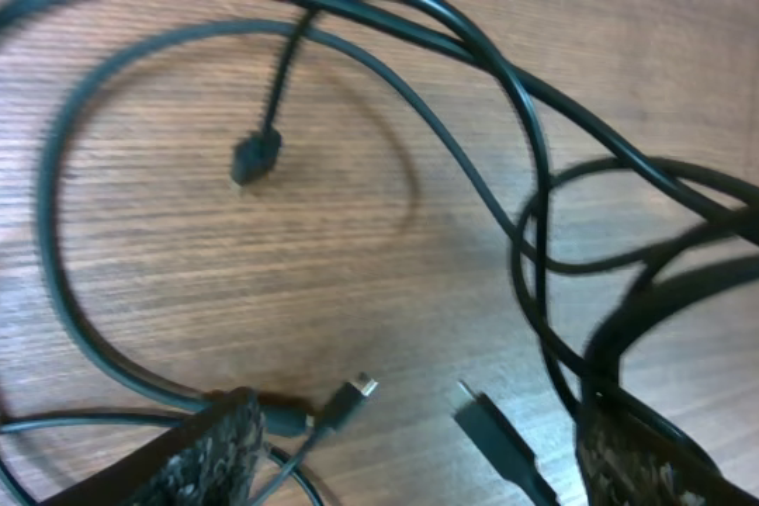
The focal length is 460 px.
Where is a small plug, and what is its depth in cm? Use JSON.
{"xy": [255, 152], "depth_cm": 15.6}
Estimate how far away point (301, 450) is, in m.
0.173
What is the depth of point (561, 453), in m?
0.234
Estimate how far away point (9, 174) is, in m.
0.131
